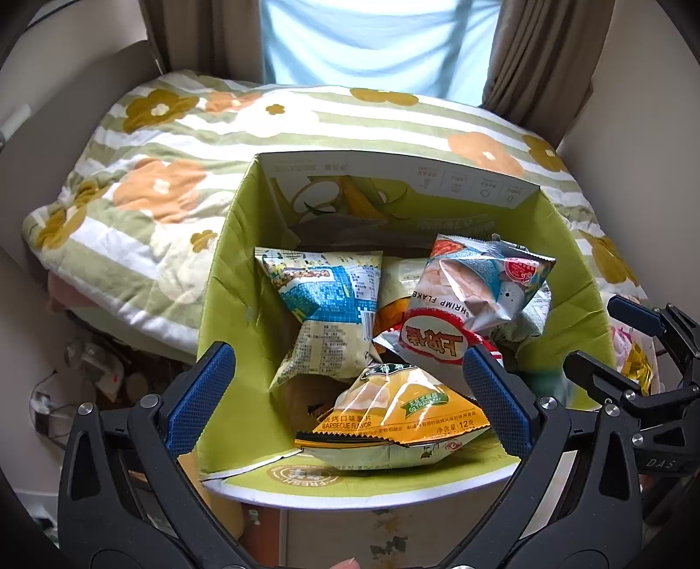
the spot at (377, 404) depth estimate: 142mm
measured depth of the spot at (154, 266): 454mm
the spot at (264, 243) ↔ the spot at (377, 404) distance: 170mm
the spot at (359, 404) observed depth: 144mm
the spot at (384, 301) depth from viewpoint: 237mm
